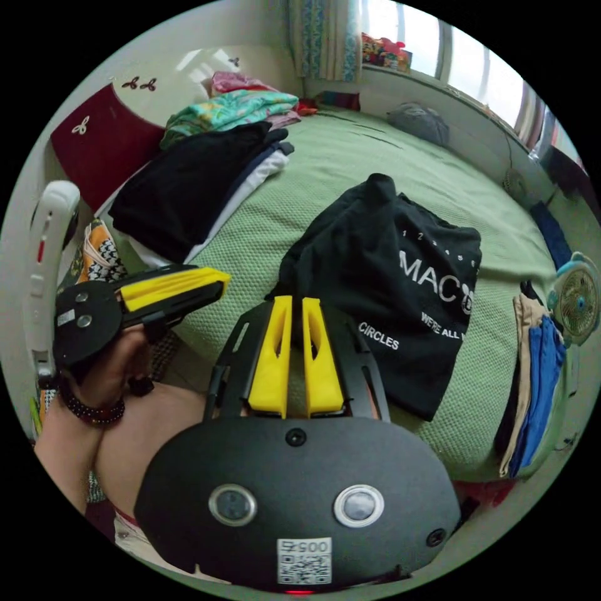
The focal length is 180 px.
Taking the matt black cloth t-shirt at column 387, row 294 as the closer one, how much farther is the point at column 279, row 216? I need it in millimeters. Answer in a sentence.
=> The depth gap between the matt black cloth t-shirt at column 387, row 294 and the farther point at column 279, row 216 is 80 mm.
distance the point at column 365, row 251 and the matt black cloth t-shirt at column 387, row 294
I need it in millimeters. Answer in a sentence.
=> The real-world distance between the point at column 365, row 251 and the matt black cloth t-shirt at column 387, row 294 is approximately 64 mm.
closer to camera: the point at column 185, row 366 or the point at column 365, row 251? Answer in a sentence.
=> Between the point at column 185, row 366 and the point at column 365, row 251, the one that comes first in depth is the point at column 365, row 251.
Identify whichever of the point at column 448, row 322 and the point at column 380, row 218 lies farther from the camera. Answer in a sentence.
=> Comparing the point at column 380, row 218 and the point at column 448, row 322, the more distant object is the point at column 380, row 218.
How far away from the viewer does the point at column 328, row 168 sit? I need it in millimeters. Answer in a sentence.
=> From the lens, the point at column 328, row 168 is about 339 mm away.
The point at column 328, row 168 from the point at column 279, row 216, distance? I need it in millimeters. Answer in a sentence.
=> The straight-line distance between the point at column 328, row 168 and the point at column 279, row 216 is 204 mm.
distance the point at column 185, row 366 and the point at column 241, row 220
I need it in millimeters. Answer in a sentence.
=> As the crow flies, the point at column 185, row 366 to the point at column 241, row 220 is 704 mm.
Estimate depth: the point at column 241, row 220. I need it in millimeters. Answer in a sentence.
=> The estimated depth of the point at column 241, row 220 from the camera is 291 mm.
